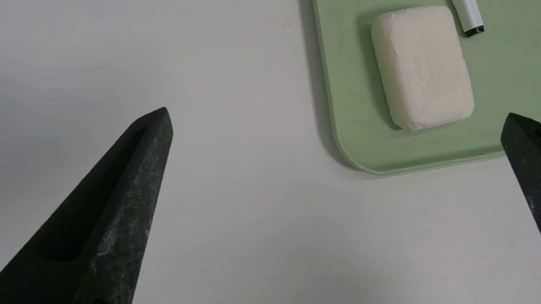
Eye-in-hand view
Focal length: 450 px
Question: From the camera, how far is the spot at pixel (202, 155)?
Answer: 0.293 m

Question: Not the pixel distance, the real one: how far is the soap bar at (422, 67) from the spot at pixel (341, 38)?
Answer: 0.061 m

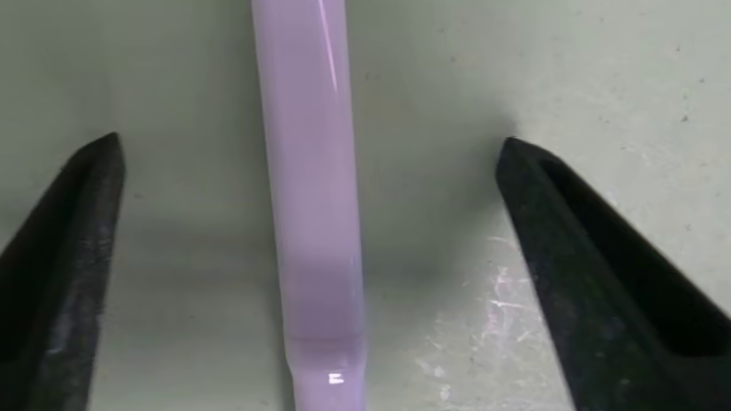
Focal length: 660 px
Question: From the camera, how far is the white marker at (300, 14)?
Answer: 0.108 m

Question: Not the pixel distance, the real one: how far is the white marker at (300, 14) from the spot at pixel (513, 338)?
Answer: 0.081 m

